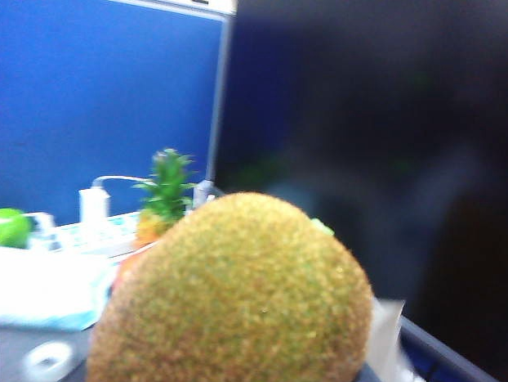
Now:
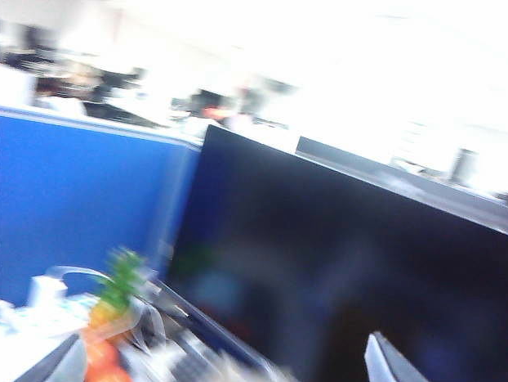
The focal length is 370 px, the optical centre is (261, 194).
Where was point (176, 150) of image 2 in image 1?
[222, 31]
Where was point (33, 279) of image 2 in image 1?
[79, 192]
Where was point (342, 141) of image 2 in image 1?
hidden
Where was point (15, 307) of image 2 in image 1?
[61, 221]
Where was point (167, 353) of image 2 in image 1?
hidden
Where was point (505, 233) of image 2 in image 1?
out of view
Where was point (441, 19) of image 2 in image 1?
out of view
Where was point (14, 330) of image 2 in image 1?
[59, 245]
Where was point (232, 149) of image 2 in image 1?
out of view
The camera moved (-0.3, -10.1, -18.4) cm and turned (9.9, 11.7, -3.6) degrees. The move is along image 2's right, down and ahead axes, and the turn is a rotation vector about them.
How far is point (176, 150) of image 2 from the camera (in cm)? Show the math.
In image 1: (222, 31)
Lens distortion: small
Corrected for the turn = (222, 31) rotated by (-9.9, -11.7, 3.6) degrees = (156, 94)
Disparity in y = 94 − 150 = -56 px
Pixels from centre = 94 − 194 = -100 px
Depth = (focal length × move down − pixels from centre × move ahead) / disparity = (370 × (-10.1) − (-100) × (-18.4)) / (-56) = (-3737 − 1840) / (-56) = -5577 / (-56) = 99.6 cm
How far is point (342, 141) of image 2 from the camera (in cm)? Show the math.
In image 1: hidden, so can't triangulate
Estimated depth ≈ 446.8 cm
